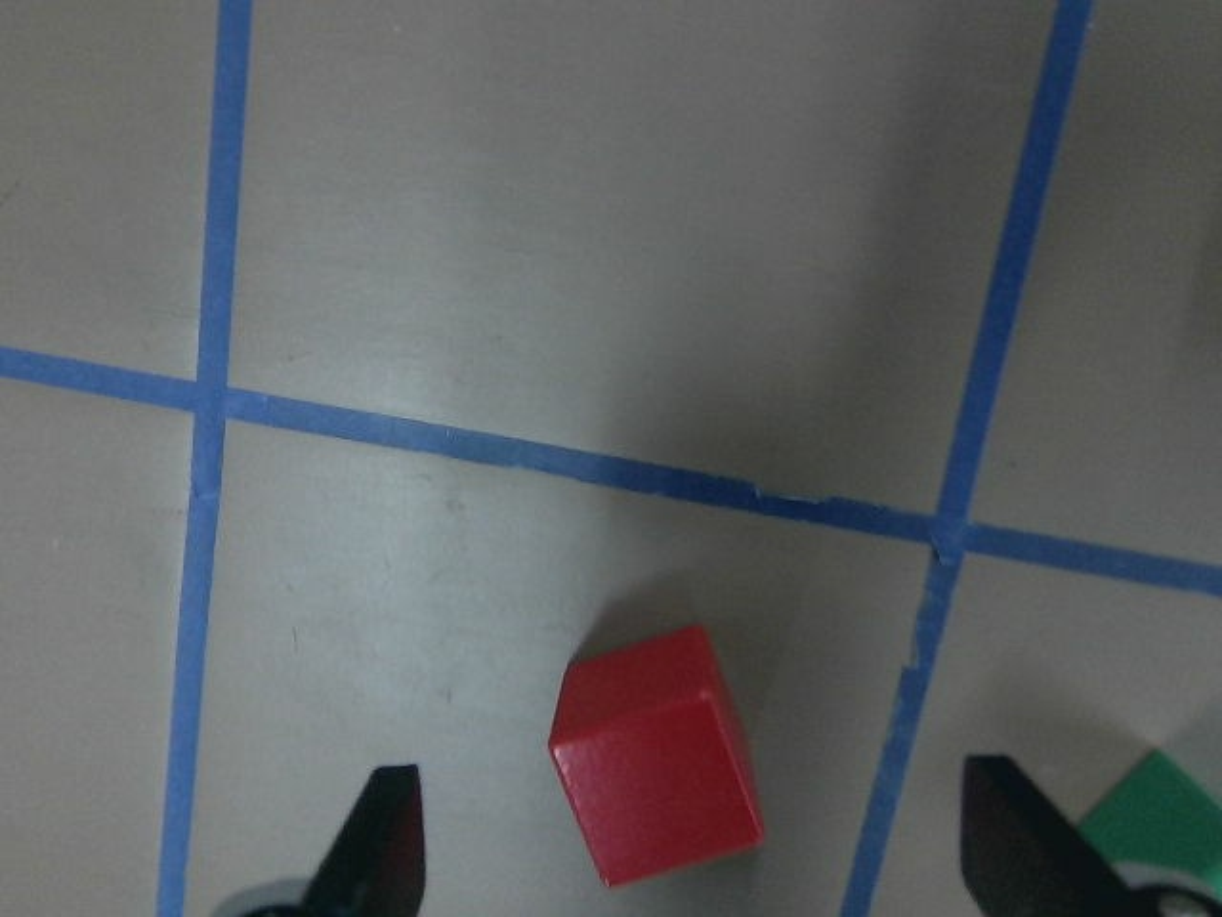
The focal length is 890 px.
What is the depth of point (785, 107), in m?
0.250
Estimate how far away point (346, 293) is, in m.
0.266
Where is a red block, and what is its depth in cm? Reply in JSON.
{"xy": [646, 744], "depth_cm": 23.9}
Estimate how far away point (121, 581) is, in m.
0.289
